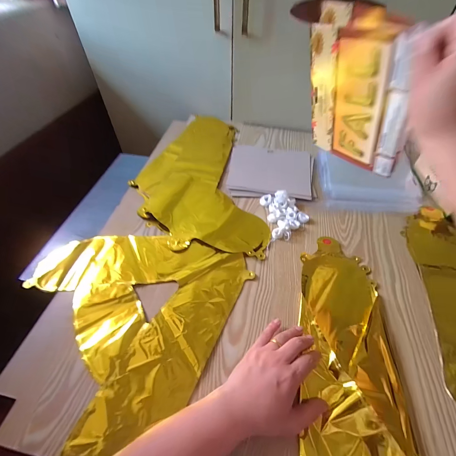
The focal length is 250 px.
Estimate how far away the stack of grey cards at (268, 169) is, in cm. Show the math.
Edges: (227, 170), (312, 175)
Actual span ≈ 21.0 cm
Span in pixels = sqrt((312 - 227)^2 + (175 - 170)^2) = 85 px
Depth = focal length * actual span / span in pixels = 250 * 21.0 / 85 = 61.8 cm
